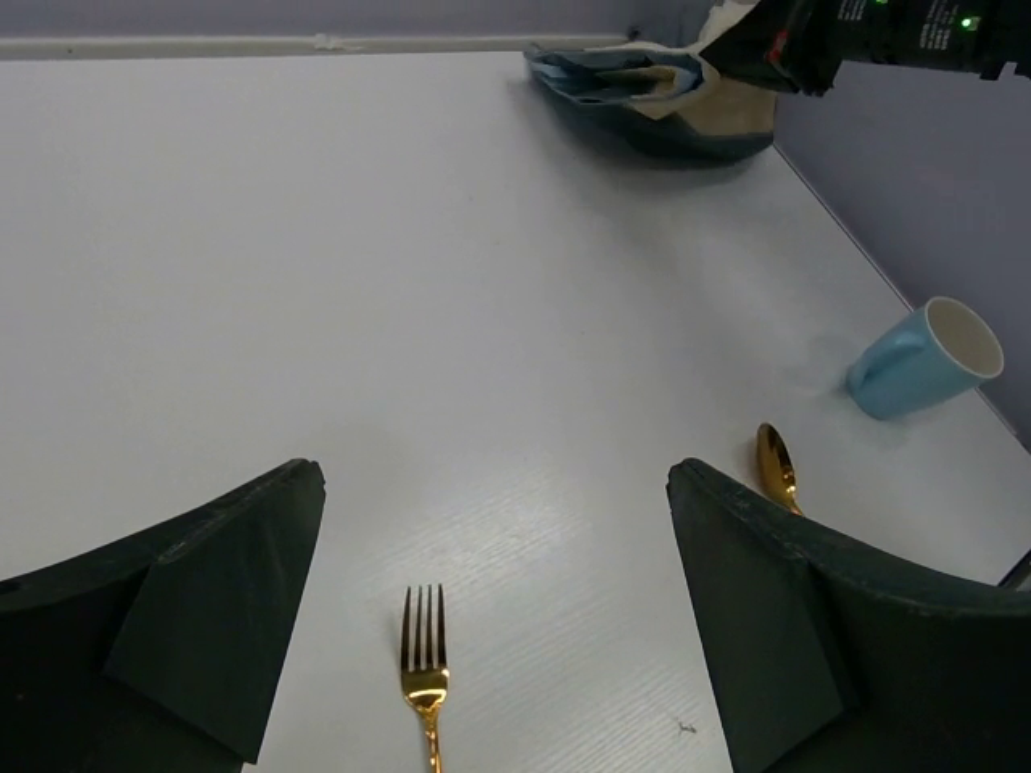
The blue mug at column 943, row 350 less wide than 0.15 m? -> Yes
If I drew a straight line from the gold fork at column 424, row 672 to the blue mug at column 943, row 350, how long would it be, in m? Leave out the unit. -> 0.463
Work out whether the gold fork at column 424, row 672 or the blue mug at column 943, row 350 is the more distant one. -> blue mug
